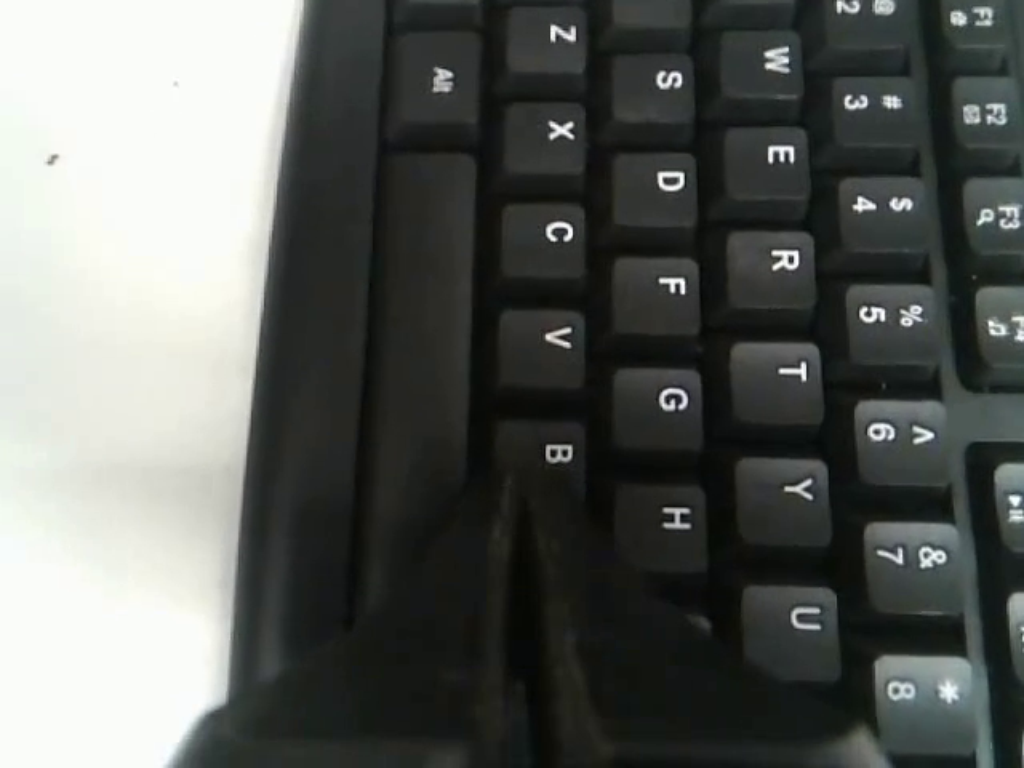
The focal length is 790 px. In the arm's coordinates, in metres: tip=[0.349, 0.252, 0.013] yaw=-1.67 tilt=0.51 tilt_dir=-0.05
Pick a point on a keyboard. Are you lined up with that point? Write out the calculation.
Keyboard: at (680, 256)
Where the gripper would land: (521, 572)
Error right in the image: about 0.026 m
Error up in the image: about 0.052 m
Image right, in the arm's axes = (cos(yaw), sin(yaw)) = (cos(-1.67), sin(-1.67)) = (-0.099, -0.995)
Image up, in the arm's axes = (-sin(yaw), cos(yaw)) = (0.995, -0.099)
Move = error right * image right + error up * image up = 0.026 * (-0.099, -0.995) + 0.052 * (0.995, -0.099) = (0.049, -0.031) m
Goal = tip + move = (0.349, 0.252) + (0.049, -0.031) = (0.398, 0.221) m
Length of the move = sqrt(0.049^2 + (-0.031)^2) = 0.058 m
Lined up (within 0.02 m)? 0.058 >= 0.02, so no
